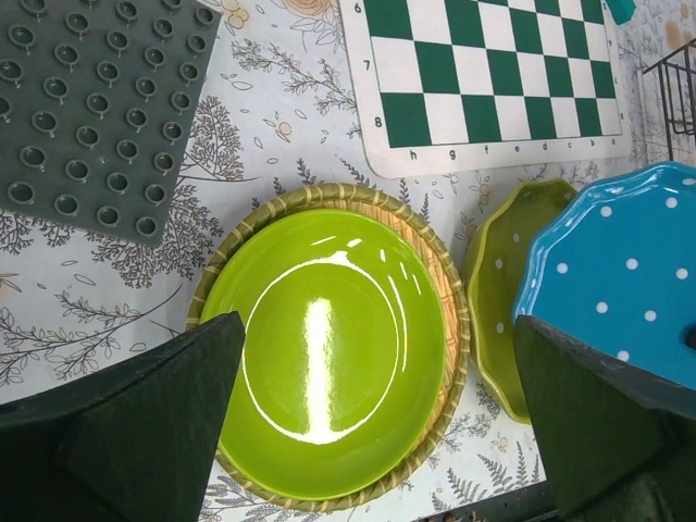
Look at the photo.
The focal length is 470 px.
(1) Which way should the gripper move sideways to back away from the grey studded baseplate, right or left, from the camera's view?
a. right
b. left
Solution: a
(2) Between saying the grey studded baseplate is on the photo's right and saying it is on the photo's left, which is the mistake, the second or the first?
a. the first
b. the second
Solution: a
